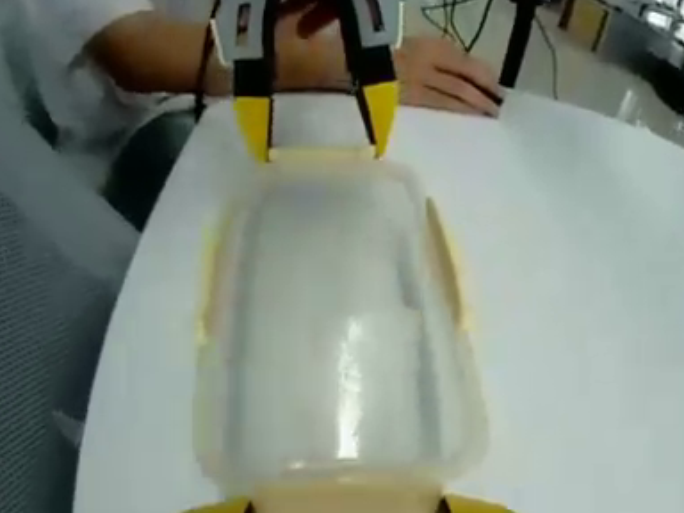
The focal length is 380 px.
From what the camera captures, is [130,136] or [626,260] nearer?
[626,260]

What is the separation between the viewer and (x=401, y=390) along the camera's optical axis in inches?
7.50

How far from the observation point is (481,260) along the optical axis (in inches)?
9.84

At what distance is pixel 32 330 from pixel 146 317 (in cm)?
8.0

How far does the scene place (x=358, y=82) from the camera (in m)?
0.205

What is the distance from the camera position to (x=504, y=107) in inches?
16.06

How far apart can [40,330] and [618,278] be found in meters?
0.419

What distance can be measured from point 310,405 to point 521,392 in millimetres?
120

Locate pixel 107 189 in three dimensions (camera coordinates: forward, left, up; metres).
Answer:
(0.526, 0.376, 0.124)

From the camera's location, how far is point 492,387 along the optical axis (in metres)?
0.192

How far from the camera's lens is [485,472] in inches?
6.36

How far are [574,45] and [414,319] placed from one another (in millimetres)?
4962

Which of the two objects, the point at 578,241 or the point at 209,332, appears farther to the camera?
the point at 578,241

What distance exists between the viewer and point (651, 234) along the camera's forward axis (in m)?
0.286

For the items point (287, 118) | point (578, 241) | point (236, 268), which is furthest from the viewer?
point (287, 118)

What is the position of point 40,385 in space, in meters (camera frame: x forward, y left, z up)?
(0.167, 0.186, -0.069)

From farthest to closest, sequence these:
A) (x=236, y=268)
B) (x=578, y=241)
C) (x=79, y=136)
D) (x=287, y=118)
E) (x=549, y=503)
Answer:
(x=79, y=136) → (x=287, y=118) → (x=578, y=241) → (x=236, y=268) → (x=549, y=503)

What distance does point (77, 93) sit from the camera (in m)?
0.470

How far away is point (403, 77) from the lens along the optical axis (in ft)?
1.222

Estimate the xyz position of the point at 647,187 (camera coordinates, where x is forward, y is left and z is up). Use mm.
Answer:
(339, -360, 102)

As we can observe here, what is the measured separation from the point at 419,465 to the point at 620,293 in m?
0.211

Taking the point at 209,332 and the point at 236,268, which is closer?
the point at 209,332

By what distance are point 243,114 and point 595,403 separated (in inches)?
10.85
